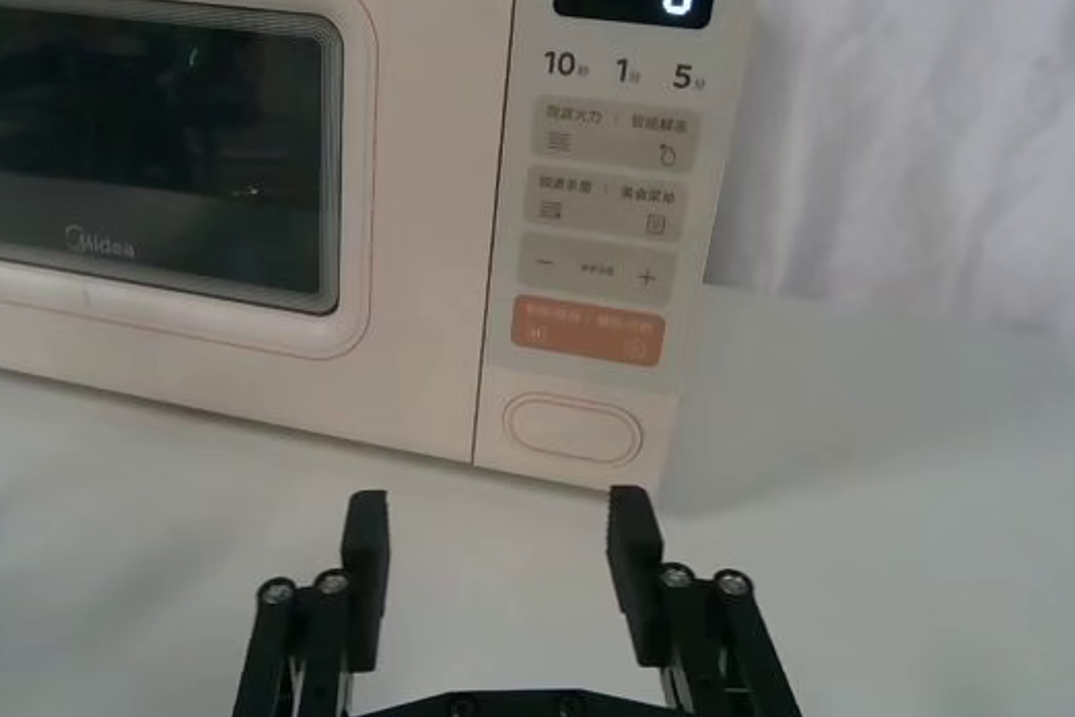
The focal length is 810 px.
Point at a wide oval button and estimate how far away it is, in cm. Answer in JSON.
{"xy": [565, 425], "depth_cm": 33.6}
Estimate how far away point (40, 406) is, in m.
0.39
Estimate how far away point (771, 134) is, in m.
0.62
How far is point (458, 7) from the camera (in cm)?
28.6
